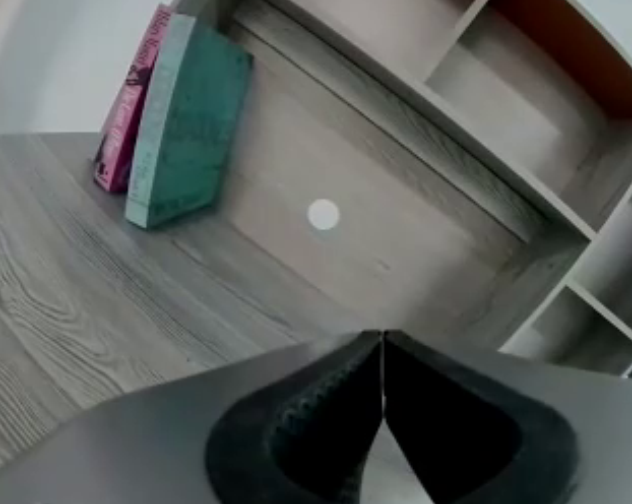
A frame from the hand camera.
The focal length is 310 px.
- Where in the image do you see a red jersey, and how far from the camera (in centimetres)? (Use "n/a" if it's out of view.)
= n/a
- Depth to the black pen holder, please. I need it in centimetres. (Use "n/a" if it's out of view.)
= n/a
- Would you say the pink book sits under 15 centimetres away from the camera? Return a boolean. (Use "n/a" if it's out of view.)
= false
